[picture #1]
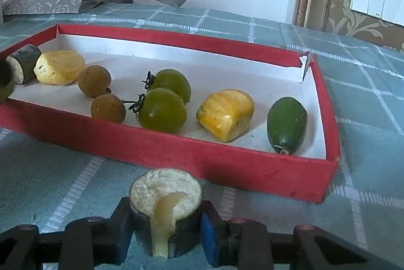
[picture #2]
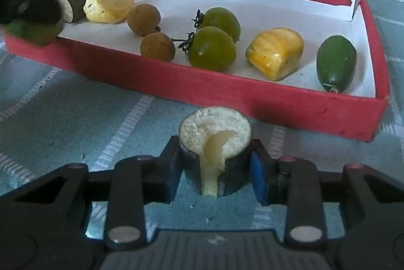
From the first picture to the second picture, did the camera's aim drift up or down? Down.
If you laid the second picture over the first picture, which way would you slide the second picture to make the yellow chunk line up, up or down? Down.
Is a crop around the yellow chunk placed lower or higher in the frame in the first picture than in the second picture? Lower.
